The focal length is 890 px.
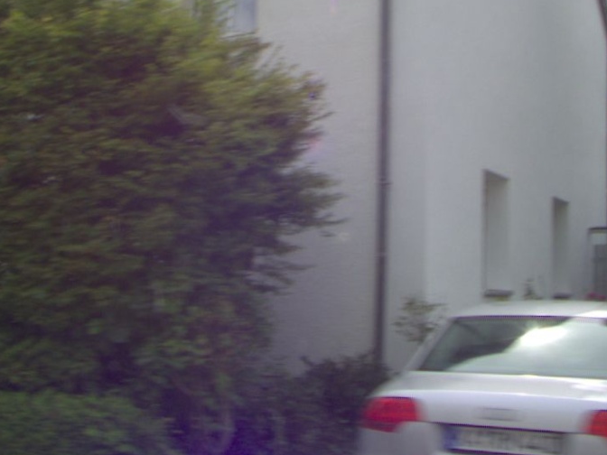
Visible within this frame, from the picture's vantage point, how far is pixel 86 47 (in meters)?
6.48

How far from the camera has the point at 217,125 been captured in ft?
18.8

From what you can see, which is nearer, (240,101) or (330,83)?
(240,101)

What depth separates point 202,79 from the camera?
21.2 ft

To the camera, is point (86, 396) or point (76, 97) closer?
point (86, 396)

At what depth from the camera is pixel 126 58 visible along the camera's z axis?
6.53 meters

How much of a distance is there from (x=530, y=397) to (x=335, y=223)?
551cm

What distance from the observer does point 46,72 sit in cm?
646

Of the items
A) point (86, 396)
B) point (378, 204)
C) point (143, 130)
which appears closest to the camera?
point (86, 396)

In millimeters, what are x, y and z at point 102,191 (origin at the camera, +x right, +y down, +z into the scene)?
(-1405, -237, 6120)

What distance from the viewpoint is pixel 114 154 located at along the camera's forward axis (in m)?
6.26

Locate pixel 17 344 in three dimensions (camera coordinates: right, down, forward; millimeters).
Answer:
(-2069, 812, 6309)

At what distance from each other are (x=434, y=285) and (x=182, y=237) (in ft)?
11.2

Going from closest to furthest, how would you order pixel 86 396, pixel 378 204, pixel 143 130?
pixel 86 396, pixel 143 130, pixel 378 204

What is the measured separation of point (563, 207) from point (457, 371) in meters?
10.2

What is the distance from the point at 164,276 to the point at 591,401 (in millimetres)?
3192

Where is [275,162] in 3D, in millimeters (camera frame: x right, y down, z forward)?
(-228, -486, 7009)

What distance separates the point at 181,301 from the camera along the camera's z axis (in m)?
5.97

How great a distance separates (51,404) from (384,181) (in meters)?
4.37

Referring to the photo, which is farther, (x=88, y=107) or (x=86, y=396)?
(x=88, y=107)

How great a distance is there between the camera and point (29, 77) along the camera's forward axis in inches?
266

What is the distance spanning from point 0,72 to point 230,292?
8.08 feet

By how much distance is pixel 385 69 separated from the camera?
915 centimetres
